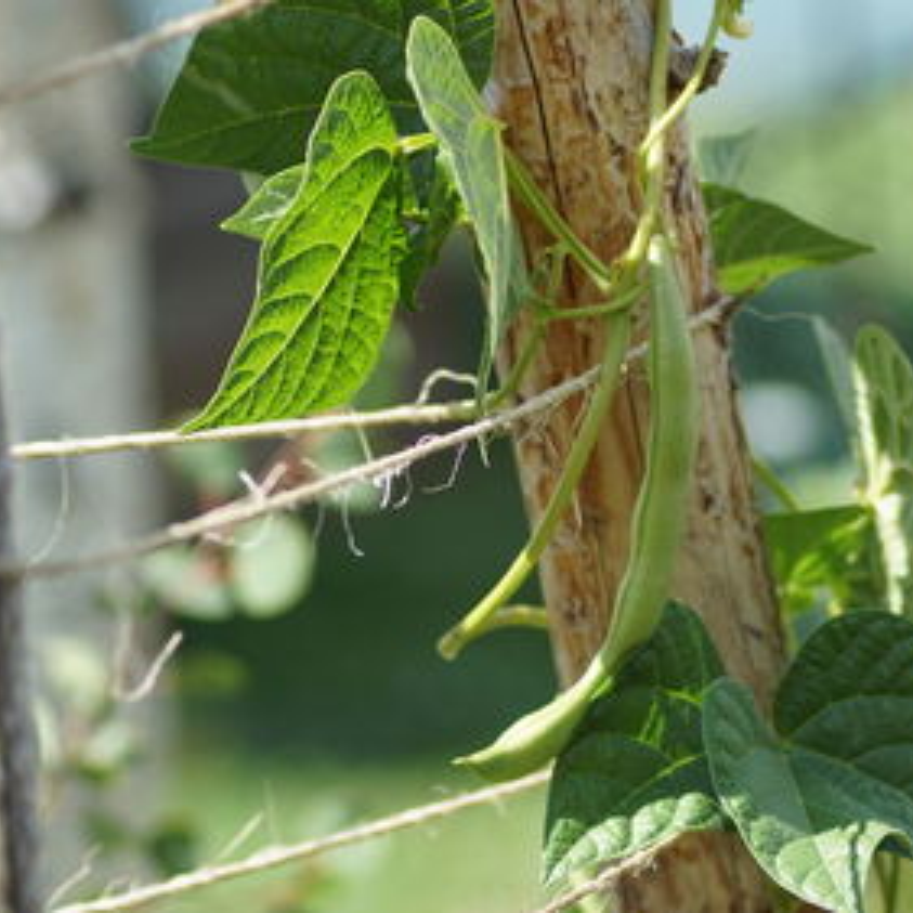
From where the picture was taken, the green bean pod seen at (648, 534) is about 75.2 cm away.
